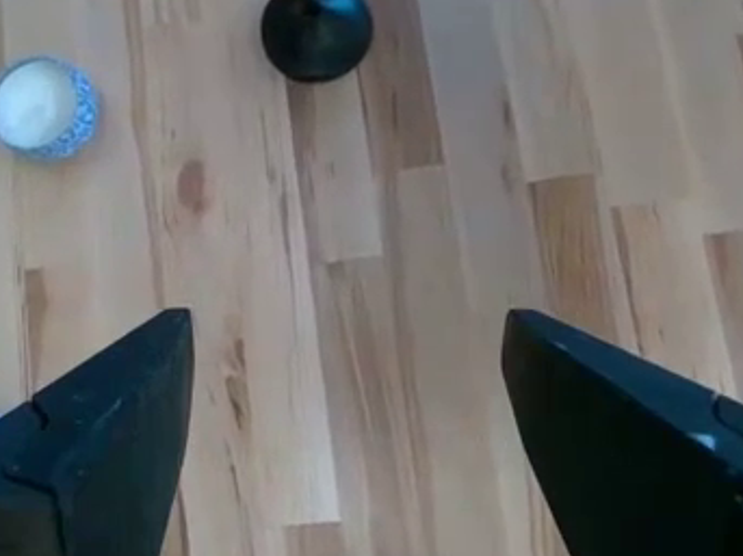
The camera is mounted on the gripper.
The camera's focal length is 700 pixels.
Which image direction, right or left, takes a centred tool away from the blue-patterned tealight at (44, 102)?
Right.
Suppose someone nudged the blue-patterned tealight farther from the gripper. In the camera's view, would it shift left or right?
Left.
